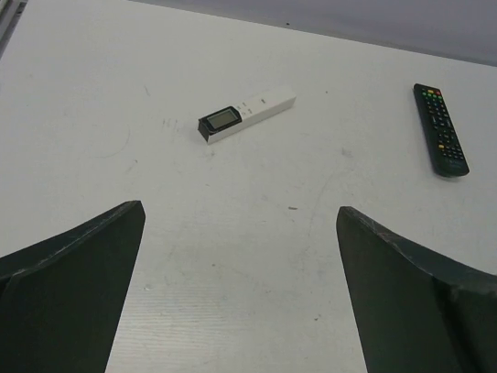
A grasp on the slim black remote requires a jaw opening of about 0.047m.
